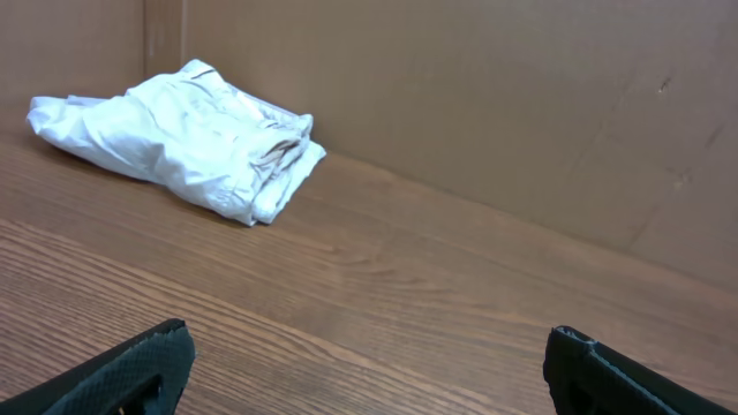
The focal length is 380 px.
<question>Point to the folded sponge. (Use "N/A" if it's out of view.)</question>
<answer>N/A</answer>
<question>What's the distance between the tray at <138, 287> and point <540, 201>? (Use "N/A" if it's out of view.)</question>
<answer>N/A</answer>
